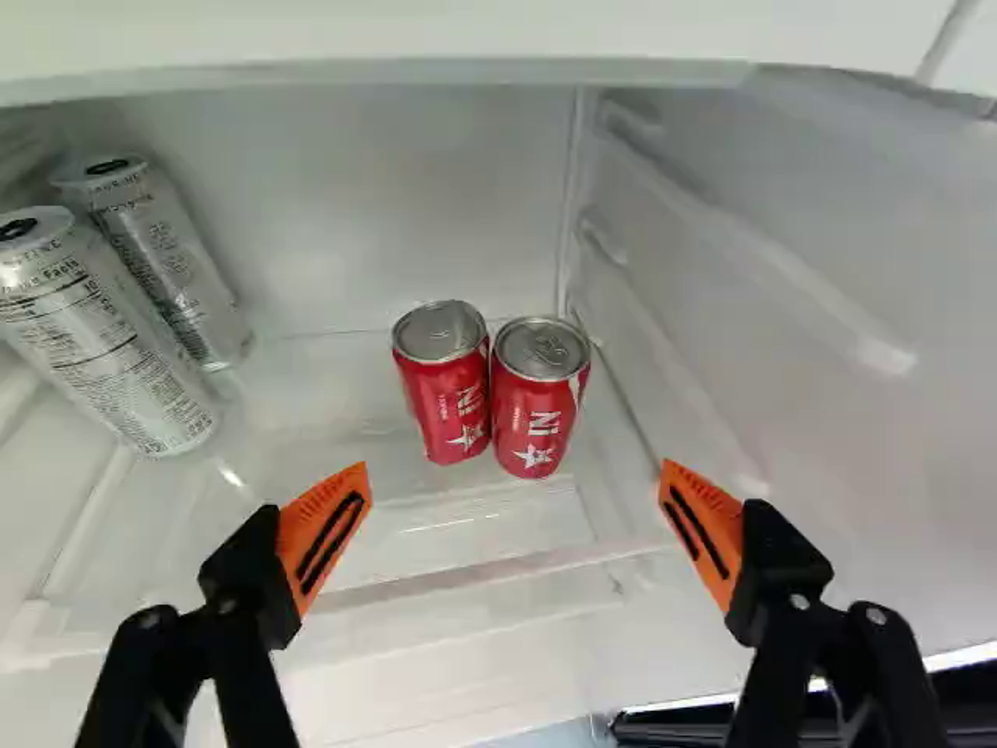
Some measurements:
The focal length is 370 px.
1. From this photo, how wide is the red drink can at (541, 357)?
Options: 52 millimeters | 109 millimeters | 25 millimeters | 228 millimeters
52 millimeters
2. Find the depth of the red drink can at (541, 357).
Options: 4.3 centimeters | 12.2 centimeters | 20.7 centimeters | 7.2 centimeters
20.7 centimeters
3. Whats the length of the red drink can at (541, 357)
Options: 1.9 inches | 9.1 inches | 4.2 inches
4.2 inches
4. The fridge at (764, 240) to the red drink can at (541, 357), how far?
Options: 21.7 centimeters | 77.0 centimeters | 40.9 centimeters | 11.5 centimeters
11.5 centimeters
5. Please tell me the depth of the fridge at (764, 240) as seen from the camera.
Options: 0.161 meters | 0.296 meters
0.161 meters
